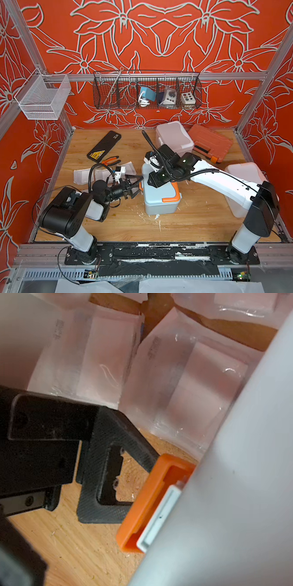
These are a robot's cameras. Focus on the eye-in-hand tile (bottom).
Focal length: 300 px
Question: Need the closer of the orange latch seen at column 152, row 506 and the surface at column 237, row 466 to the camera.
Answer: the surface at column 237, row 466

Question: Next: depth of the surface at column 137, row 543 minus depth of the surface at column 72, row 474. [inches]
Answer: -2.2 inches

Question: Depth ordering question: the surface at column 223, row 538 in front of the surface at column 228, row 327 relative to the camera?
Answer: yep

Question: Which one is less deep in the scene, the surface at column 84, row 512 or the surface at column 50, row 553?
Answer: the surface at column 84, row 512

